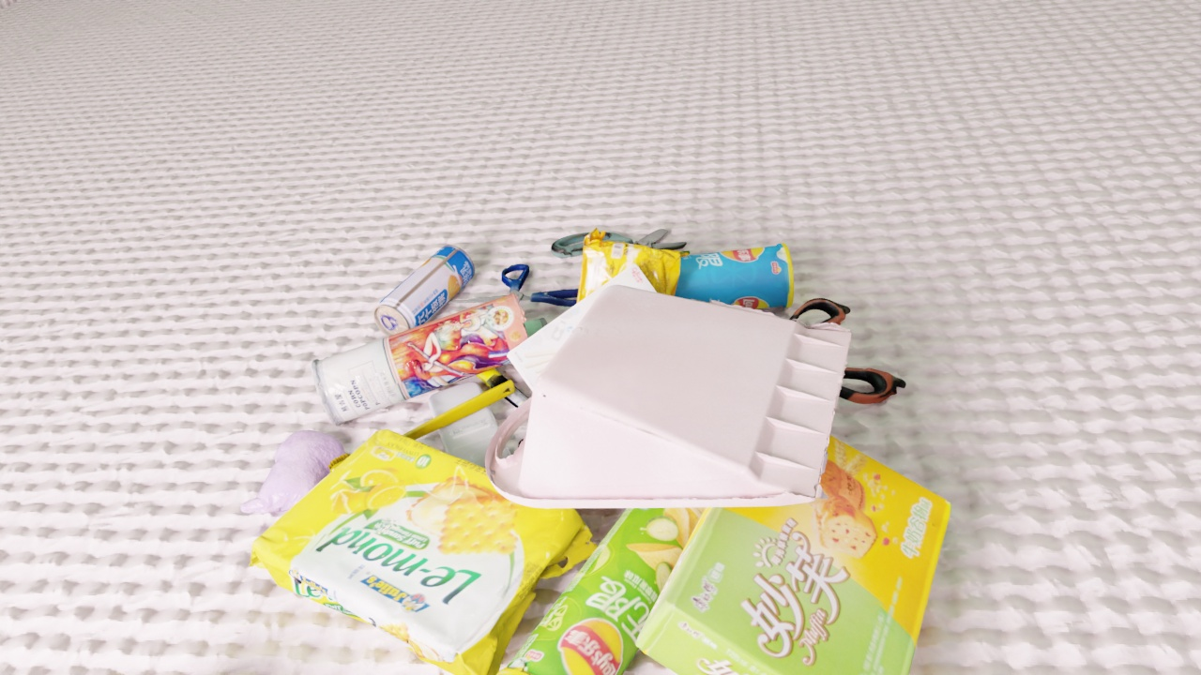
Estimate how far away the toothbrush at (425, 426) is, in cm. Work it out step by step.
Edges: (330, 469), (514, 385)
True size across the view ≈ 19.2 cm
Apparent size = √((514 − 330)² + (469 − 385)²) = 202 px
Focal length ≈ 860 px
Depth = focal length × true size / apparent size = 860 × 19.2 / 202 = 81.7 cm
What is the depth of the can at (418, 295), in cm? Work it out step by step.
Edges: (382, 330), (466, 254)
True size across the view ≈ 13.4 cm
Apparent size = √((466 − 382)² + (330 − 254)²) = 113 px
Depth = focal length × true size / apparent size = 860 × 13.4 / 113 = 102.0 cm
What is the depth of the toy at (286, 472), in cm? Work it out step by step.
Edges: (248, 513), (328, 433)
True size across the view ≈ 10.6 cm
Apparent size = √((328 − 248)² + (513 − 433)²) = 113 px
Depth = focal length × true size / apparent size = 860 × 10.6 / 113 = 80.7 cm
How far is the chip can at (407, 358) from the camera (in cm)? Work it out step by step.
Edges: (318, 391), (525, 320)
True size across the view ≈ 22.3 cm
Apparent size = √((525 − 318)² + (391 − 320)²) = 219 px
Depth = focal length × true size / apparent size = 860 × 22.3 / 219 = 87.6 cm
